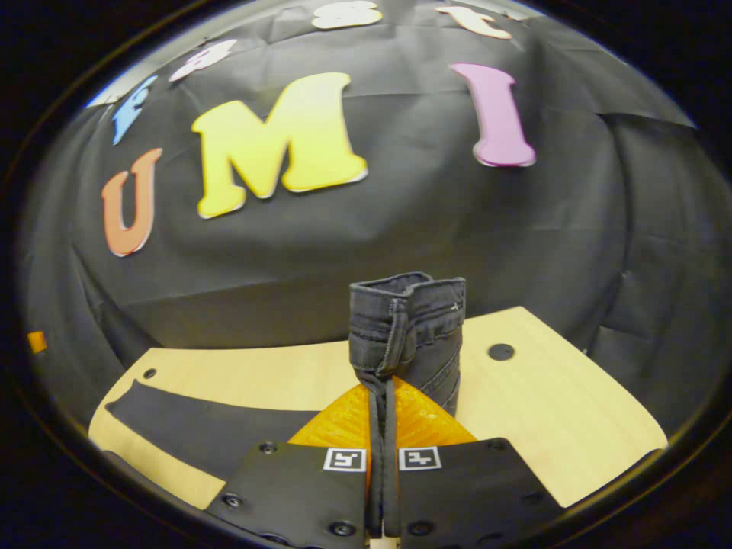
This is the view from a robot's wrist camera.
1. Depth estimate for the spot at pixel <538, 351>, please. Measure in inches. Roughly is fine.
14 inches
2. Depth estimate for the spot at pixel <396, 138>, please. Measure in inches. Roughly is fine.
18 inches
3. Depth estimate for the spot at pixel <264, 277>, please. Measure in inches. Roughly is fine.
22 inches
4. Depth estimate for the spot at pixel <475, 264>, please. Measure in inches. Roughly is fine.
22 inches
